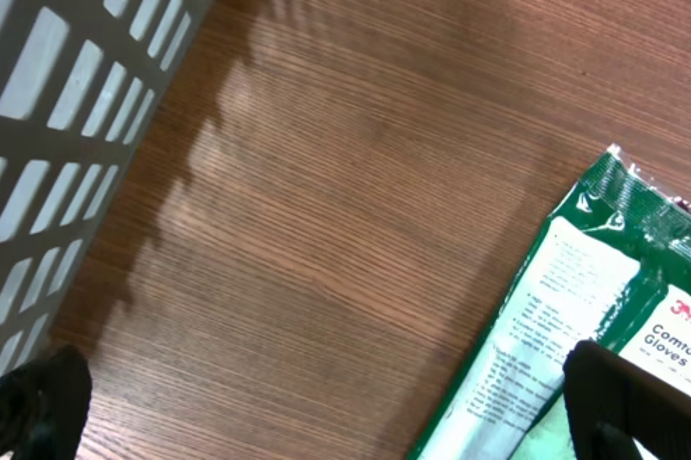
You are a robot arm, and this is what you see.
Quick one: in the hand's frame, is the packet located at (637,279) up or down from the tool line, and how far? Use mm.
Move the gripper 69 millimetres down.
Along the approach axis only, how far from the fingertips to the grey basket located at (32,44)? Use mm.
37 millimetres more.
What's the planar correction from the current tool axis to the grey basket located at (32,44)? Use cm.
Go 6.6 centimetres left and 6.1 centimetres up.
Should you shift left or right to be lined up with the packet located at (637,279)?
Right.
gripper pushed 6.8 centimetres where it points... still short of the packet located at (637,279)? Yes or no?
Yes
